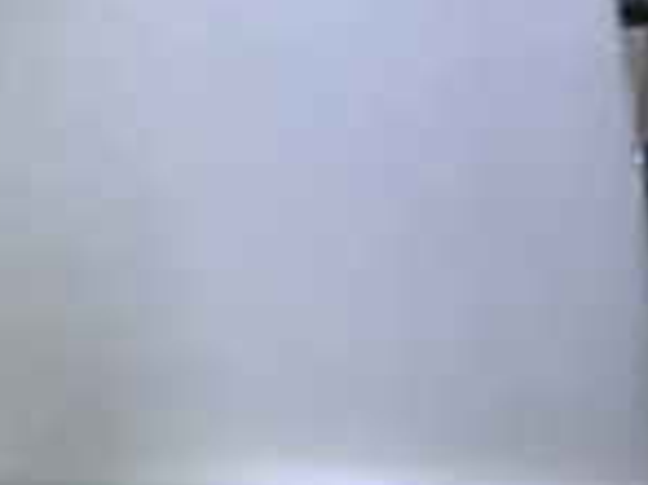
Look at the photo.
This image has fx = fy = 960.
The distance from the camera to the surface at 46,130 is 0.069m.
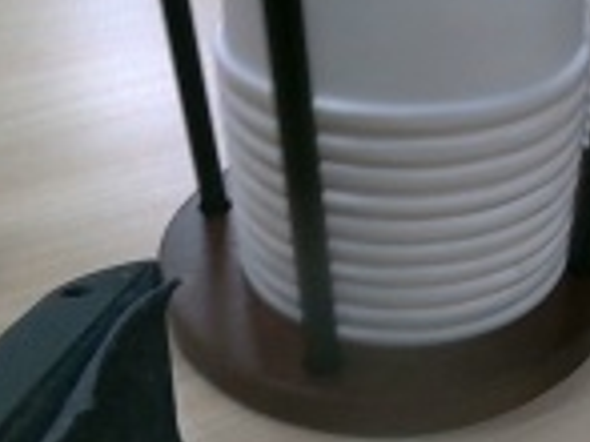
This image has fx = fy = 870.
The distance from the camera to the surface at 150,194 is 0.254m.
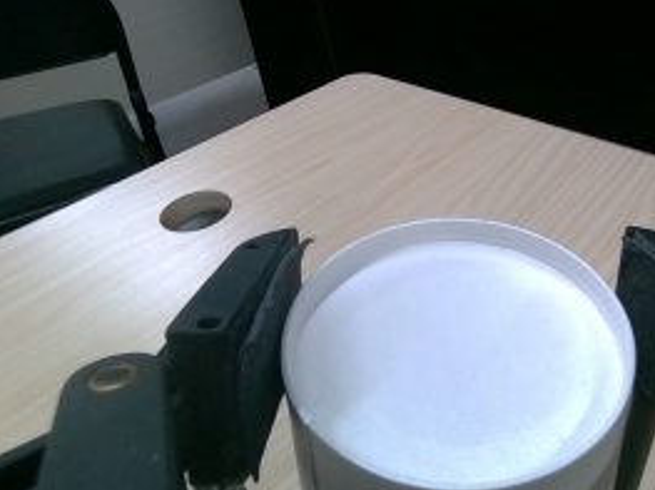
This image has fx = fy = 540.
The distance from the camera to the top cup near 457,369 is 0.079m.
